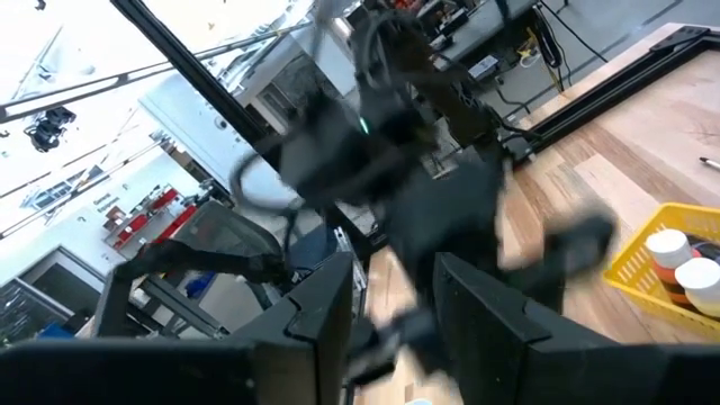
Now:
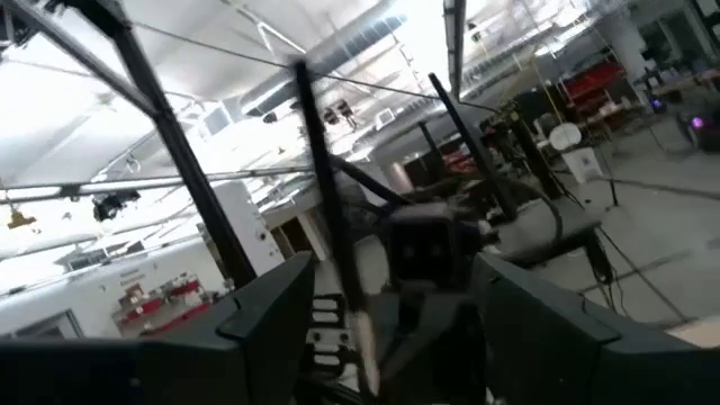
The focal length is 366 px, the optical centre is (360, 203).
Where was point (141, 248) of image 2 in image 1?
[101, 171]
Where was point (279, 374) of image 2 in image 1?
on the gripper
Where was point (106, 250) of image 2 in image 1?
[67, 181]
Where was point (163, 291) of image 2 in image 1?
[144, 207]
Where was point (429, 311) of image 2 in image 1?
moved
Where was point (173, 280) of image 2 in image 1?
[149, 195]
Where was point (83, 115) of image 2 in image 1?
out of view
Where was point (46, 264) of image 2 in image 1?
[13, 210]
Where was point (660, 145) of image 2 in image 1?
out of view
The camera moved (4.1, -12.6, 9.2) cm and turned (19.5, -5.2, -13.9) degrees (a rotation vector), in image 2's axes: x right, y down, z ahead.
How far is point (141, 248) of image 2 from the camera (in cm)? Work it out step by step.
Same point in image 1: (101, 171)
Lens distortion: small
With the camera's turn undone = (101, 171) rotated by (-19.5, 5.2, 13.9) degrees = (147, 239)
Shift in y = 239 - 248 = -9 px, too small to triangulate
Estimated depth ≈ 511.0 cm
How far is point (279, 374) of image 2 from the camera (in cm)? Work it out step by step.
Same point in image 1: it moves with the camera, so can't triangulate
Estimated depth ≈ 7.5 cm
